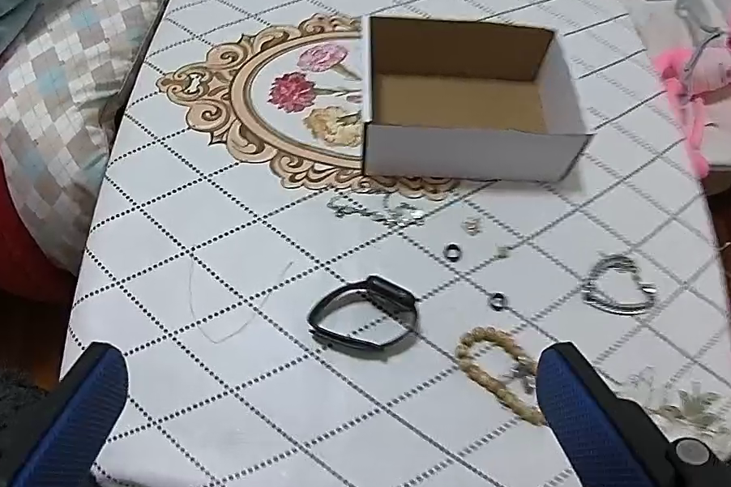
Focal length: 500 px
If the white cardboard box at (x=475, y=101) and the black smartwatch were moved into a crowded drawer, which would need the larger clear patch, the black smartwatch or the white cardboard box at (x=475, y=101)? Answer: the white cardboard box
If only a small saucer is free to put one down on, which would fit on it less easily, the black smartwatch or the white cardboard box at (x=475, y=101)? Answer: the white cardboard box
